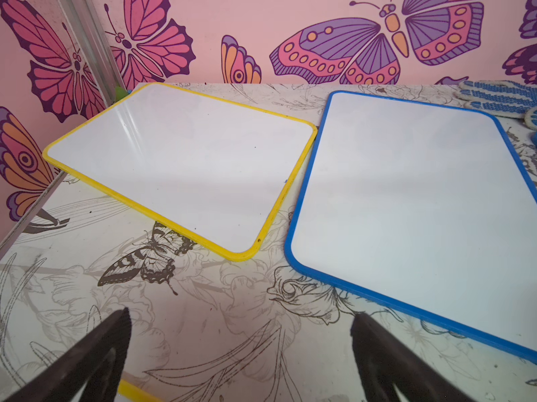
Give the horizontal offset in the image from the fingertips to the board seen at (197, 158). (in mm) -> Roughly 52 mm to the left.
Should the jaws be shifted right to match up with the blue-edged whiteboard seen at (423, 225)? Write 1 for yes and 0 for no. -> 1
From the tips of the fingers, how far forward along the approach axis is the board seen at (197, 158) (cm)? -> 19.6 cm forward.
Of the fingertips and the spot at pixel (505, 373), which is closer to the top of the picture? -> The fingertips are nearer the top of the picture than the spot at pixel (505, 373).
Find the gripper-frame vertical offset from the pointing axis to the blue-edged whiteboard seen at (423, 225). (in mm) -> Go 26 mm down.
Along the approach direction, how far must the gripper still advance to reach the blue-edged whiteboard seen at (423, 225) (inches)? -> About 4.3 in.
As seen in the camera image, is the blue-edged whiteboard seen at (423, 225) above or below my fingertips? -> In the camera image, the blue-edged whiteboard seen at (423, 225) is above the fingertips.
